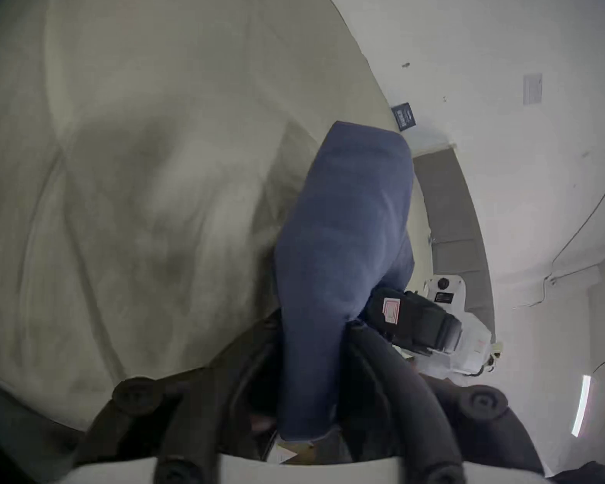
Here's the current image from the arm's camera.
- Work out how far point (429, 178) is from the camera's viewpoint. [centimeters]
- 108.2cm
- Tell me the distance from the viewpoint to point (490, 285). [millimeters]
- 698mm
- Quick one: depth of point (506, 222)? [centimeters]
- 130.2cm
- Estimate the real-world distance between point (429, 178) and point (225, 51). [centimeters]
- 127.5cm
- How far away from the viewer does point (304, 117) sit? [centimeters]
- 17.9cm
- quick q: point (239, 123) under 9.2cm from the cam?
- no
